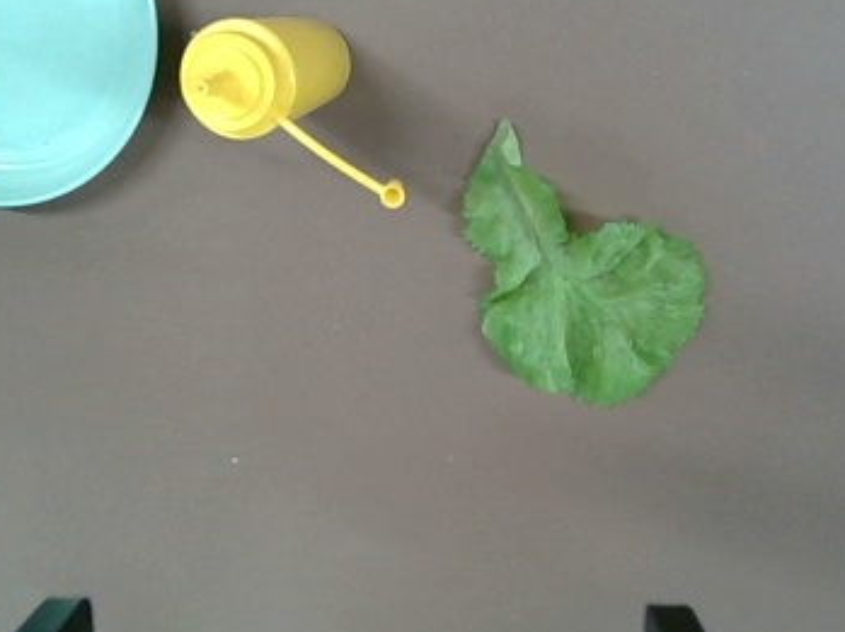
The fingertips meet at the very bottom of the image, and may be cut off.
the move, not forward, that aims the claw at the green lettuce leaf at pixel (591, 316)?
Correction is 3.9 inches to the right and 0.0 inches up.

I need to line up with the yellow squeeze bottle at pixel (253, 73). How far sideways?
Should be 2.3 inches to the left.

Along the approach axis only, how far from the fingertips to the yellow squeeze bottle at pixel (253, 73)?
8.4 inches or so.

